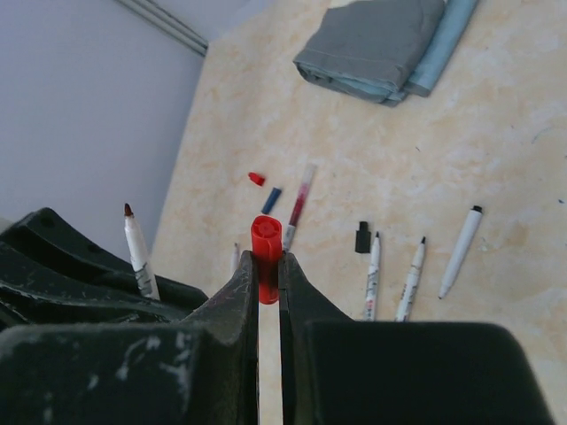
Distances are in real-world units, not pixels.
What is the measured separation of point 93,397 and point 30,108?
0.817m

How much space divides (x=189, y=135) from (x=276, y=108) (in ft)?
0.985

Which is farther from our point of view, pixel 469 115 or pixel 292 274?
pixel 469 115

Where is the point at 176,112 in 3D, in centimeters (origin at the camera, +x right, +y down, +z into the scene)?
(-26.4, -25.4, 85.6)

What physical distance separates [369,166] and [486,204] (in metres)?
0.133

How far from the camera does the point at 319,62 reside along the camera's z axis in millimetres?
459

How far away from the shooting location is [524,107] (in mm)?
289

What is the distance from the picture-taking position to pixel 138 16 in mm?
788

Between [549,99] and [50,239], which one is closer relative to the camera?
[50,239]

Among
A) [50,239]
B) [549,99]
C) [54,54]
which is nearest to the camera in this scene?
[50,239]

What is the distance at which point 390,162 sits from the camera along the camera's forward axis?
372 millimetres

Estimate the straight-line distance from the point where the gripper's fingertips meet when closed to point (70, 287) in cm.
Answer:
13.3

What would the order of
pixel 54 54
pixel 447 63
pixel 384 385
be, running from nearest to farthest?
pixel 384 385, pixel 447 63, pixel 54 54

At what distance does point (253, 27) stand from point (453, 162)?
538 millimetres

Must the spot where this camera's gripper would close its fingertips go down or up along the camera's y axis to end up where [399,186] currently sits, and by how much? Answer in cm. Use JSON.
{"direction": "up", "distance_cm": 5.0}

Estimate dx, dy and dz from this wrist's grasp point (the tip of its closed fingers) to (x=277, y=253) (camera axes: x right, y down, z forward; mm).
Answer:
(1, -5, -11)

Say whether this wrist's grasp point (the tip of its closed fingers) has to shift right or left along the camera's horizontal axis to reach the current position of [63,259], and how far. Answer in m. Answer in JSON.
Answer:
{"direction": "left", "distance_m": 0.135}

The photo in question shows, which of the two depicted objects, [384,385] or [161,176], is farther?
[161,176]

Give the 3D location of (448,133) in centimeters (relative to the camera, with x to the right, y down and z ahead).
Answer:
(16.0, -7.9, 33.3)

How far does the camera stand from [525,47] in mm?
302

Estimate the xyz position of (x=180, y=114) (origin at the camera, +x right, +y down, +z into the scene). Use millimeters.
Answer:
(-257, -251, 861)

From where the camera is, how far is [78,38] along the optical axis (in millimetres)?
710

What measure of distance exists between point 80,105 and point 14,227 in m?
0.615

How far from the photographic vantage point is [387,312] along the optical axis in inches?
12.97

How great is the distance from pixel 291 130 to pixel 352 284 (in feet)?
0.831

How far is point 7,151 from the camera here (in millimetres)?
639

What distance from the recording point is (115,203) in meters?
0.767
